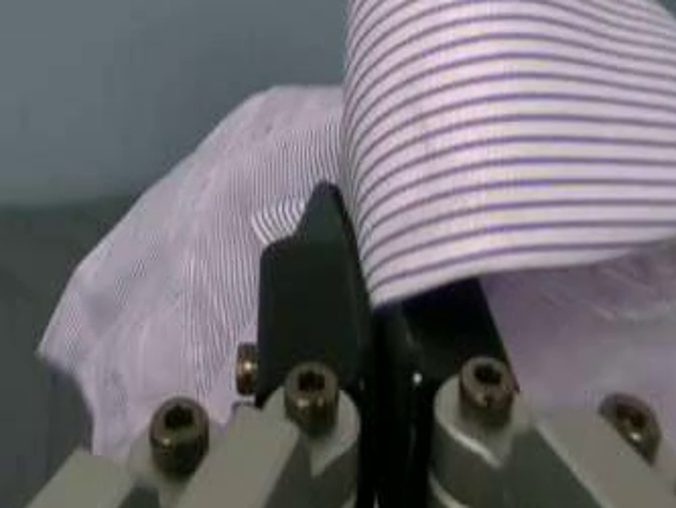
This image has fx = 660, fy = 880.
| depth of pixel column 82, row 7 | 486 millimetres |
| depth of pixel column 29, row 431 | 479 millimetres |
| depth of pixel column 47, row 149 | 557 millimetres |
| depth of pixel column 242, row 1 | 519 millimetres |
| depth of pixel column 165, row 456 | 87 millimetres |
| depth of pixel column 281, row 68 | 567 millimetres |
